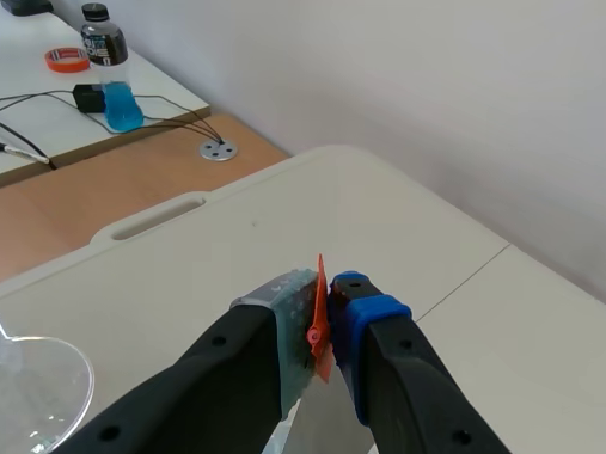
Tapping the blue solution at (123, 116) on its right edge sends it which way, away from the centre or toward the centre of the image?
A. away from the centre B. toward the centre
A
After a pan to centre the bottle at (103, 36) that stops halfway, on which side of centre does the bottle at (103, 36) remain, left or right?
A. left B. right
A
